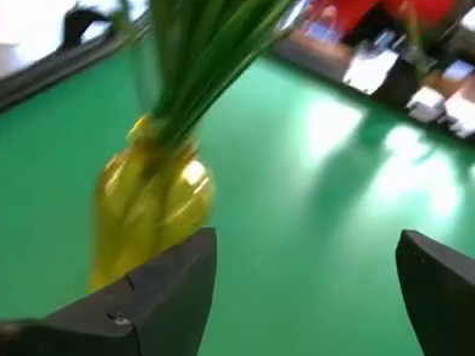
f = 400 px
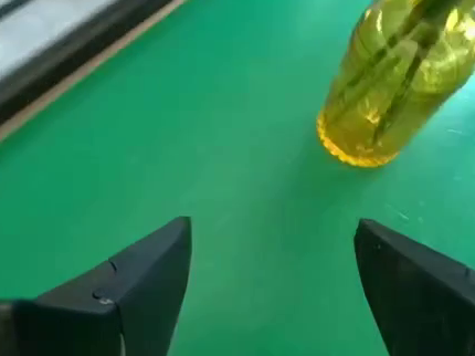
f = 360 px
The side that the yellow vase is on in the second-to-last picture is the left.
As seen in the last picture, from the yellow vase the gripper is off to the left.
